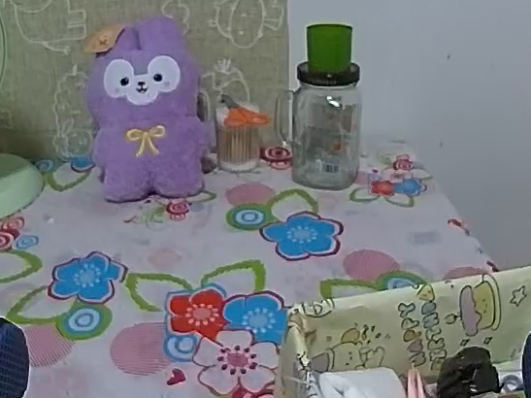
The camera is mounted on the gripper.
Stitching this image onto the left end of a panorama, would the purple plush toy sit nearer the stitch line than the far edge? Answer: no
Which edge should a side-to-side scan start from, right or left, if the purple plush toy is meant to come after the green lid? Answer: right
